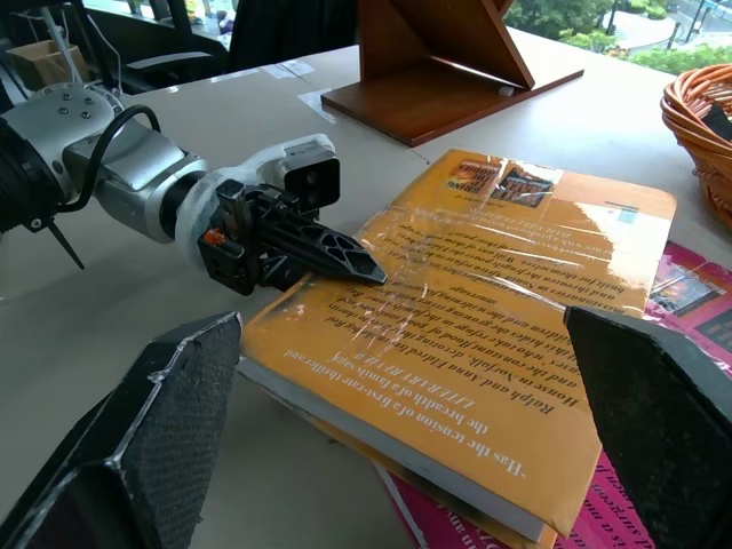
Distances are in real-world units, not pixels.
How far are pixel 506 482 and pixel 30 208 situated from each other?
0.267 metres

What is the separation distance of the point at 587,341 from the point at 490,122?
43.3 cm

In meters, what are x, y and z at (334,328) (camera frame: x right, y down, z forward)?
(-0.011, 0.025, 0.205)

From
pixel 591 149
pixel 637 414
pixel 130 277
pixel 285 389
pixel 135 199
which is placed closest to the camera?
pixel 637 414

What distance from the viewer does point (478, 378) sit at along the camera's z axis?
0.177 m

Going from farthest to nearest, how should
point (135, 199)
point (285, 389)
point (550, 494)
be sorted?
point (135, 199)
point (285, 389)
point (550, 494)

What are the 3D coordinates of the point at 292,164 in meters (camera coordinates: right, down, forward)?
(-0.038, -0.062, 0.251)

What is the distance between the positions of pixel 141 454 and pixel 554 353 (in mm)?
164

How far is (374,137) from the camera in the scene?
458 mm

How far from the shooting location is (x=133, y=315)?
0.281m

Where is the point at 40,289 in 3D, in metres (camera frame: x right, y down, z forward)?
(-0.217, 0.011, 0.302)

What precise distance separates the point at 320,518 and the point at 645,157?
0.418 metres

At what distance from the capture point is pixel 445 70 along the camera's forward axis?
578 mm

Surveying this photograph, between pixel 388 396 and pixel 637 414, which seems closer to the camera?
pixel 637 414

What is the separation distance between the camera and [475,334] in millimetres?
195

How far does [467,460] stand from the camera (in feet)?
0.496

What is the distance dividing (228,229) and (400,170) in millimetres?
218

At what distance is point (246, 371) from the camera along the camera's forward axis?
201 mm

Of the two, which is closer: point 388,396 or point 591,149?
point 388,396

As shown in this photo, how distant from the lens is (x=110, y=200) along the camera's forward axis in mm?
249

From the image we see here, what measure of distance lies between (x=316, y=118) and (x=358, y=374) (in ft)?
1.257

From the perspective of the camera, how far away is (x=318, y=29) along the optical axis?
0.871 meters
